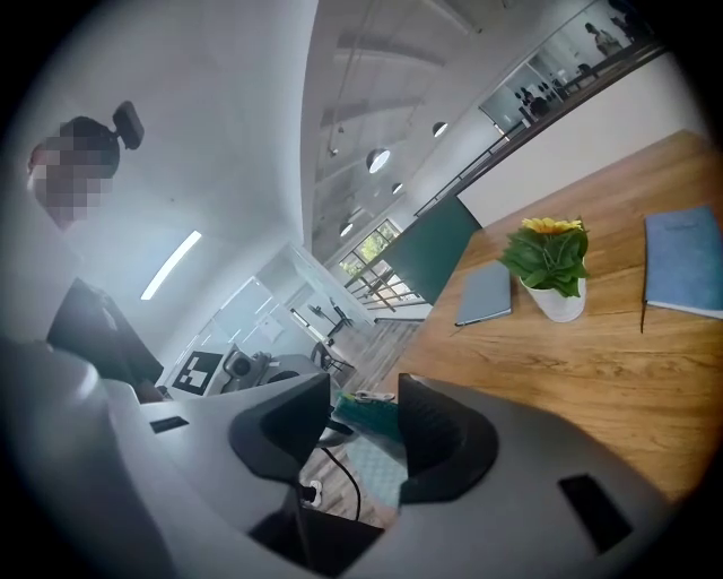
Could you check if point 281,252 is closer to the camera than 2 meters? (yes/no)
No.
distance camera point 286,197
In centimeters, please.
About 213.5 centimeters.
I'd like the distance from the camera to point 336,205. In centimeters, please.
About 438.2 centimeters.
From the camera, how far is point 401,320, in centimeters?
About 254.0 centimeters.
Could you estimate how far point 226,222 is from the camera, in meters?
About 2.255 meters.
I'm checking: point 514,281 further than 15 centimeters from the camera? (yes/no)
Yes.
